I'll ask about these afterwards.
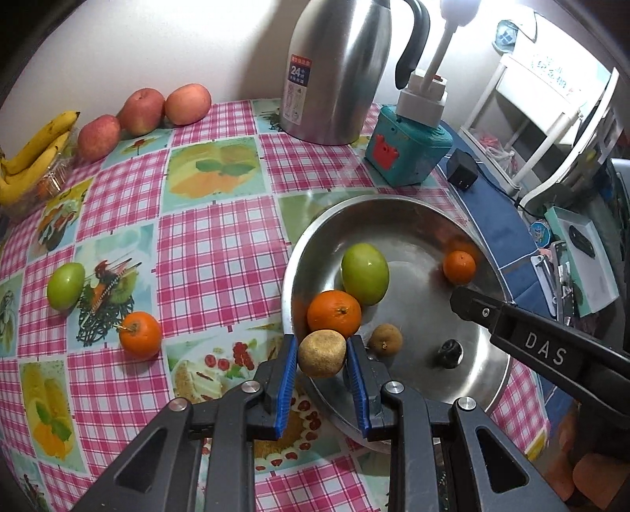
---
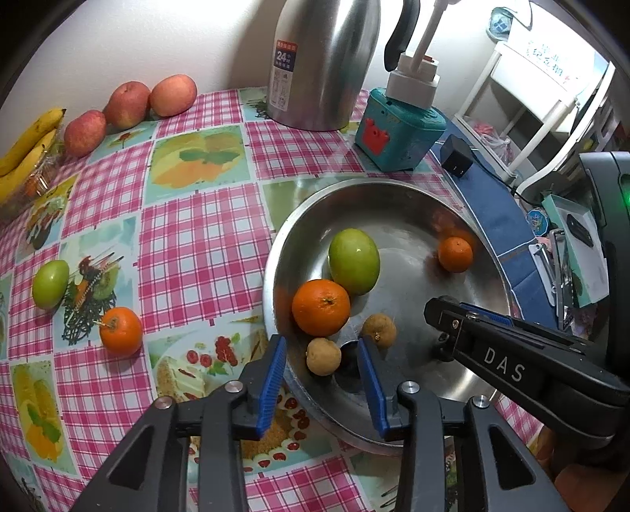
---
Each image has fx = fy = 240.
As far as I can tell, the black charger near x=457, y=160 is 283 millimetres from the camera.
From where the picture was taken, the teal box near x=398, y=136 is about 215 millimetres away.
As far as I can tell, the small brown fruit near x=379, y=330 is 164 millimetres from the camera.
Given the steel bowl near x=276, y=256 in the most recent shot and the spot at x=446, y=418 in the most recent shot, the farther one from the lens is the steel bowl near x=276, y=256 in the most recent shot.
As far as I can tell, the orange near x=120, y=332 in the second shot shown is 119 millimetres from the camera.
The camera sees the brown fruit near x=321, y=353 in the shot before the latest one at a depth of 111 millimetres.
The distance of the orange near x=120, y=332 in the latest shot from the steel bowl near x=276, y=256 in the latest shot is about 123 millimetres.
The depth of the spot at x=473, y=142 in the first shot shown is 450 millimetres.
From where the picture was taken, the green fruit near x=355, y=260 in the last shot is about 168 millimetres away.
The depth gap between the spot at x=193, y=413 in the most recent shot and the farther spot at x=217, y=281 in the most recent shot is 114 millimetres.
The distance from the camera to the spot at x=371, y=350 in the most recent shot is 99 millimetres.
